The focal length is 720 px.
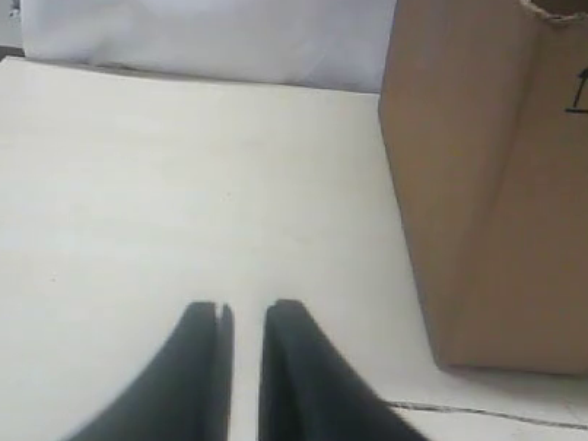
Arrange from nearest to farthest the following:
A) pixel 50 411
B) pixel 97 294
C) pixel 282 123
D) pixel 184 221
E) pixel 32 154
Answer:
pixel 50 411 → pixel 97 294 → pixel 184 221 → pixel 32 154 → pixel 282 123

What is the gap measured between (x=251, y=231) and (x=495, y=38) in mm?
222

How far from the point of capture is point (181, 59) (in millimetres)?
700

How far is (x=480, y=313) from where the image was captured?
369mm

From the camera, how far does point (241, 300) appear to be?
429 millimetres

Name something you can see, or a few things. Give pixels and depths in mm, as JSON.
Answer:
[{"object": "cardboard box", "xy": [547, 213], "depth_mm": 334}]

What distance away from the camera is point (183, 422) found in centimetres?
7.7

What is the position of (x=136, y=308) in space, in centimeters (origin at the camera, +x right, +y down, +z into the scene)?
(-9.2, 5.1, 41.5)

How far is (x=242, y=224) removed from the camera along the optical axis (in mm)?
497

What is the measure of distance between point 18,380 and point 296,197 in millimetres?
241

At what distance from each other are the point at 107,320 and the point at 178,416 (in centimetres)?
34.2

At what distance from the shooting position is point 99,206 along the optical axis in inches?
19.77

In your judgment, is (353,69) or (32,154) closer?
(32,154)

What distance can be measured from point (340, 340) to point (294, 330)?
311 mm

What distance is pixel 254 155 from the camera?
0.581 meters

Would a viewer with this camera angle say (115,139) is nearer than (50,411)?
No

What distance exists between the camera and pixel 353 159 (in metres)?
0.586

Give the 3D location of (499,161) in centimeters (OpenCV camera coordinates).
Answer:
(9.0, -2.6, 32.2)
